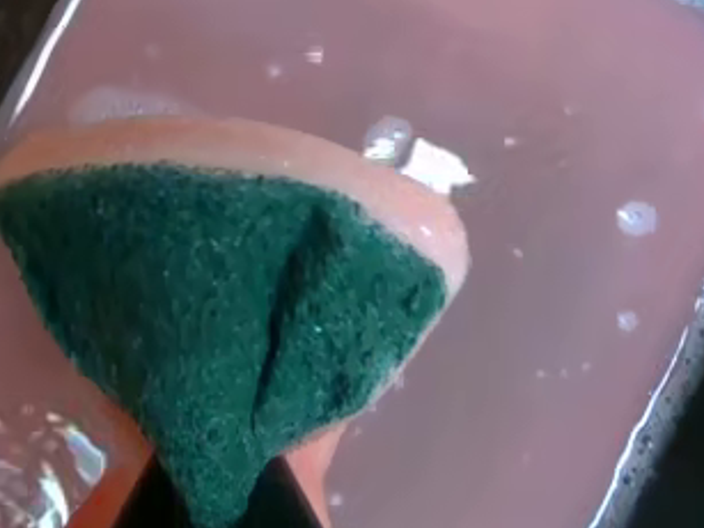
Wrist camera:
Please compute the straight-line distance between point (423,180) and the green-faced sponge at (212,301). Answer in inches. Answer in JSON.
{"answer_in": 4.1}

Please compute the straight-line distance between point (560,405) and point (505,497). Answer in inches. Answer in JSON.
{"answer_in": 1.0}

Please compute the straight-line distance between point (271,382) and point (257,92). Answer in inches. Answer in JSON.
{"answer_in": 3.8}

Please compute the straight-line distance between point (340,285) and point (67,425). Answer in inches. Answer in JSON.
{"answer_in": 3.8}

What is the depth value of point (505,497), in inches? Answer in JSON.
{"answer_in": 7.4}

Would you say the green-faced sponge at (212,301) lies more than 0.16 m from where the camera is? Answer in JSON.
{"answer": false}

